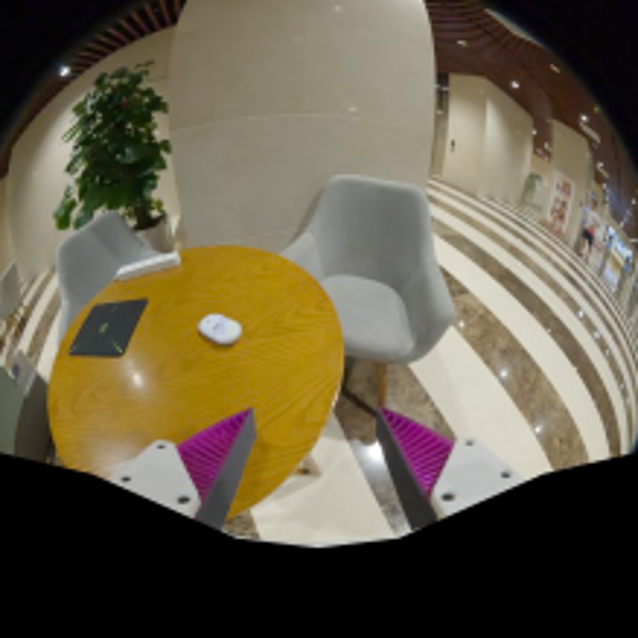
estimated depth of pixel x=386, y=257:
117.0 cm.
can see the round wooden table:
1.
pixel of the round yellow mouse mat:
Not in this picture.
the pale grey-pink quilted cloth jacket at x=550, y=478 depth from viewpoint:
Not visible.
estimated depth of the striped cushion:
Not in frame.
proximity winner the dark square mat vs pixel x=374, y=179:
The dark square mat.
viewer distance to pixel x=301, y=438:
33.5 cm.
